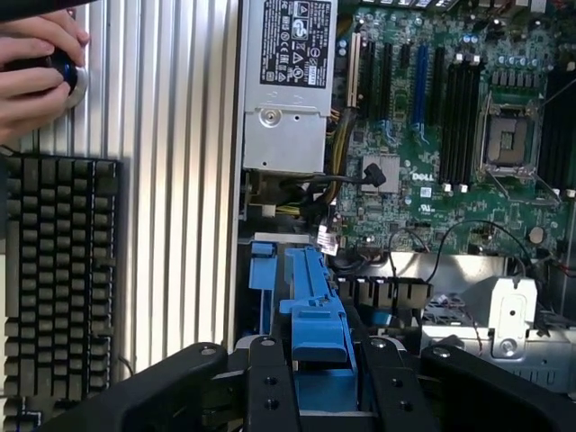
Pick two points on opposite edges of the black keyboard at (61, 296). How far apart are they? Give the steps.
True size ≈ 30.2 cm
Edges: (60, 405), (63, 157)
Size in the image = √((63 - 60)² + (405 - 157)²) = 248 px
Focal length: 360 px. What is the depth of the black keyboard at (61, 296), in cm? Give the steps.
Depth = focal length · true size / size in the image = 360 · 30.2 / 248 = 43.8 cm
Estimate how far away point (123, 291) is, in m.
0.45
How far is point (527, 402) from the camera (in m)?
0.08
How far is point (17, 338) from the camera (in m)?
0.42
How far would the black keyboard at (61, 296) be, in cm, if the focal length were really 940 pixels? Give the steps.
Depth = focal length · true size / size in the image = 940 · 30.2 / 248 = 114.5 cm
